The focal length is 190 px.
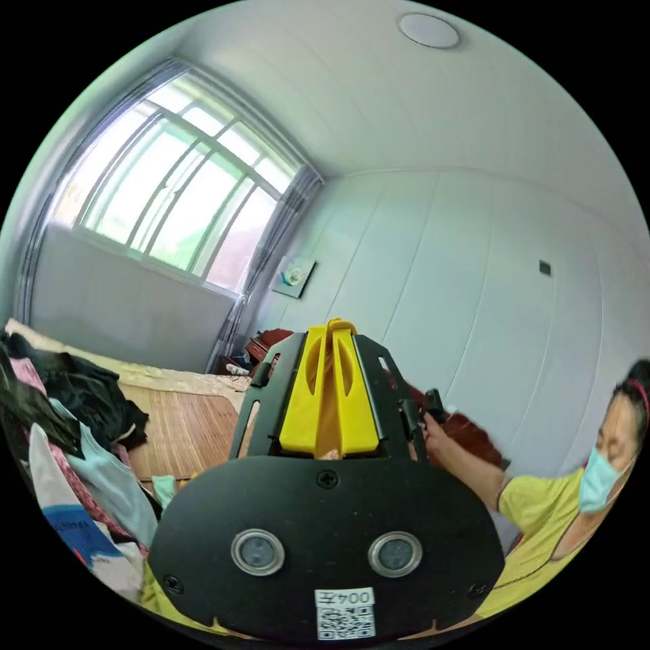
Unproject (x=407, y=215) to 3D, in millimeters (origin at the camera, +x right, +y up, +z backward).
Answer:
(903, 1335, -1861)

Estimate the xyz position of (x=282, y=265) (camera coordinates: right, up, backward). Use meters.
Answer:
(-0.776, 1.064, -2.941)

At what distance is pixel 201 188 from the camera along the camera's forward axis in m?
1.839

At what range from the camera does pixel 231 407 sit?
155.5 centimetres

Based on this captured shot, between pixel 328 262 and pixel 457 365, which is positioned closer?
pixel 457 365

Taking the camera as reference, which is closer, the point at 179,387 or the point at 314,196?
the point at 179,387

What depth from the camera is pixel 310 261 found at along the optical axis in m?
2.584

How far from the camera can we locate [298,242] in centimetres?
285.2

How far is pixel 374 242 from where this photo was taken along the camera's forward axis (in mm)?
2046

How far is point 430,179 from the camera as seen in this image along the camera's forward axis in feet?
5.795

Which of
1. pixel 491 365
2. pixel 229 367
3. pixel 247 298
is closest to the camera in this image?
pixel 491 365

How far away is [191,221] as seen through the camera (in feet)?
6.388

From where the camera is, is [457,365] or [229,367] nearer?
[457,365]

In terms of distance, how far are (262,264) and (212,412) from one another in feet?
7.502

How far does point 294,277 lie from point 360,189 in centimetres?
171.5

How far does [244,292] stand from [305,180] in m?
2.233

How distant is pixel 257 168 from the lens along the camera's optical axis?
7.392 ft

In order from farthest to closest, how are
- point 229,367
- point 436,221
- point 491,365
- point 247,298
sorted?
point 247,298 > point 229,367 > point 436,221 > point 491,365

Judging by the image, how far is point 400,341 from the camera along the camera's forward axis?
163.2cm

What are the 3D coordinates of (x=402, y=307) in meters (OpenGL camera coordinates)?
(0.676, 0.220, -1.693)

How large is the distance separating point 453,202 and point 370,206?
3.549ft

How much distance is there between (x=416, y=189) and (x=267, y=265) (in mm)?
2443

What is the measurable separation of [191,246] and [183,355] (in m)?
1.604
